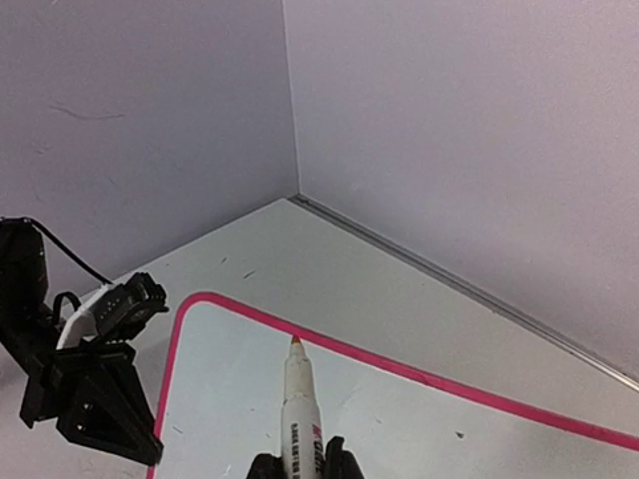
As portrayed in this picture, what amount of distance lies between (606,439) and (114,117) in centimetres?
70.2

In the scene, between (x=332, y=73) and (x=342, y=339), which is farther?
(x=332, y=73)

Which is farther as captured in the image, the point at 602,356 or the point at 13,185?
the point at 13,185

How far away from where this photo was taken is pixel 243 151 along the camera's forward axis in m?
0.824

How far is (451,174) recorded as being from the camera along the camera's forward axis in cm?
62.6

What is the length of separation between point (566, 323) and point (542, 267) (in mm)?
87

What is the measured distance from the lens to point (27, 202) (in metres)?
0.585

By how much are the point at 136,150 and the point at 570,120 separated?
0.618m

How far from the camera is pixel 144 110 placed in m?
0.662

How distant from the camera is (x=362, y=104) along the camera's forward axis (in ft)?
2.317

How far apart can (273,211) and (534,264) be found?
19.22 inches

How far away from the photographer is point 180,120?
2.333 feet

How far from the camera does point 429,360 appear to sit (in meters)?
0.540

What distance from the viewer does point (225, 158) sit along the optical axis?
80.3 centimetres

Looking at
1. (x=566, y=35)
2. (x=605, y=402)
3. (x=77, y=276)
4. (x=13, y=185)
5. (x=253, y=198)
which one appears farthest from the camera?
(x=253, y=198)

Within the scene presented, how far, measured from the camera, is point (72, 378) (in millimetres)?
285

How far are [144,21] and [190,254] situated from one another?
1.286 feet

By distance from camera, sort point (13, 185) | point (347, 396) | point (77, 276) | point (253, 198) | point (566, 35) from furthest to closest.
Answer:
point (253, 198), point (77, 276), point (13, 185), point (566, 35), point (347, 396)

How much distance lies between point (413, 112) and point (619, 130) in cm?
29.8

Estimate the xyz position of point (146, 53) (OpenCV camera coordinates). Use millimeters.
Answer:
(-262, -285, 626)

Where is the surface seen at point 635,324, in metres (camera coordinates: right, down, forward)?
(0.394, 0.104, 0.470)

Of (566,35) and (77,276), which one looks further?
(77,276)

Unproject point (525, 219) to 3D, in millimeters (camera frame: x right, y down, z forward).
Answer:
(269, -26, 556)
